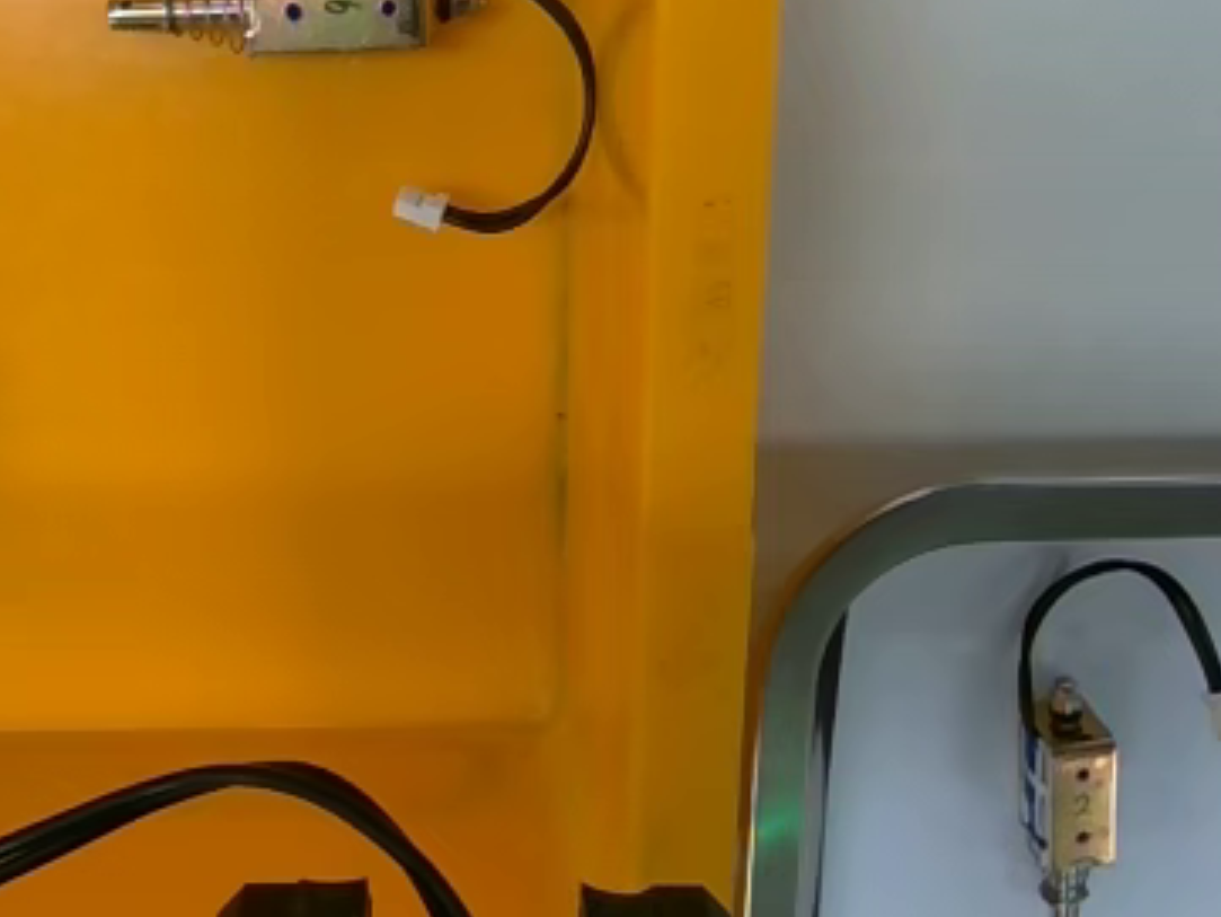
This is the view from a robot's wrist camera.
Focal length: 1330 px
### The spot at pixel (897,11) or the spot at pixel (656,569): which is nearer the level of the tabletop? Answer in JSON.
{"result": "spot at pixel (897,11)"}

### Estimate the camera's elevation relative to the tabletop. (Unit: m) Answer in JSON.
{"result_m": 0.236}

